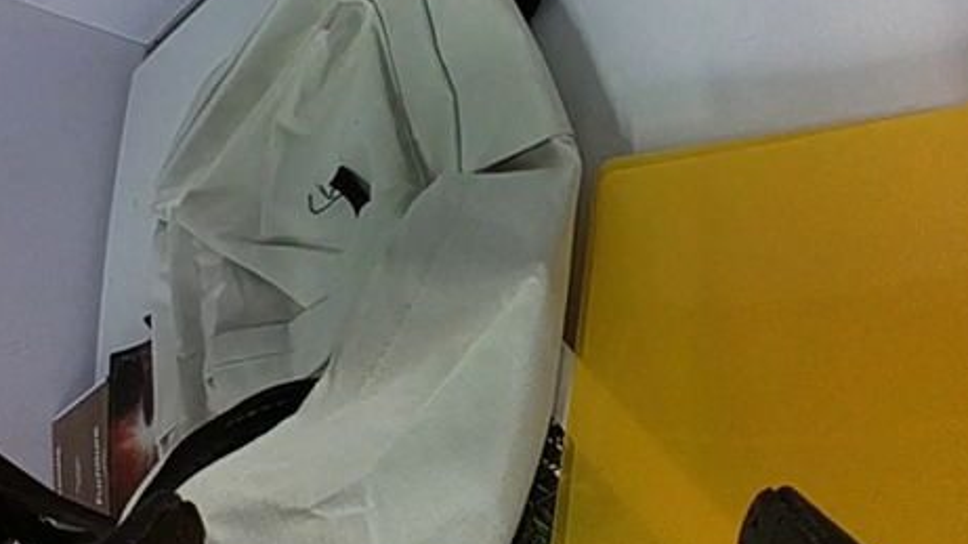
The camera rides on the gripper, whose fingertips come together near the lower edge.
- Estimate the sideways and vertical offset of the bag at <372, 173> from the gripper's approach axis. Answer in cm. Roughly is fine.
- Left by 6 cm, down by 8 cm.
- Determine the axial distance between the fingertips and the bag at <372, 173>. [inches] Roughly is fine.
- Around 11 in.
